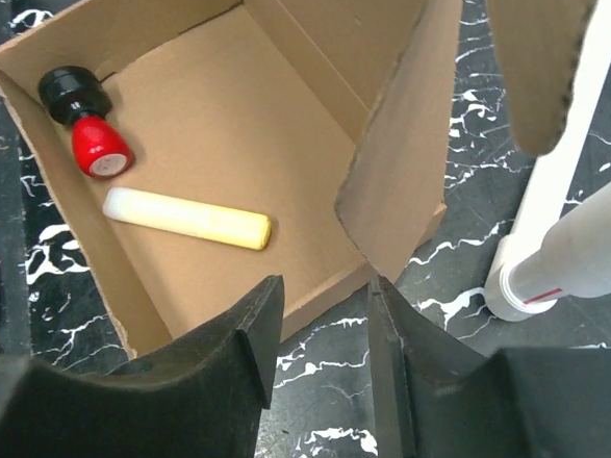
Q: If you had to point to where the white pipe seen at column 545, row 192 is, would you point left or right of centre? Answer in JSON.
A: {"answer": "right"}
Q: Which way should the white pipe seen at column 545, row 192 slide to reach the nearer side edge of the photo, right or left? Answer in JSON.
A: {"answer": "right"}
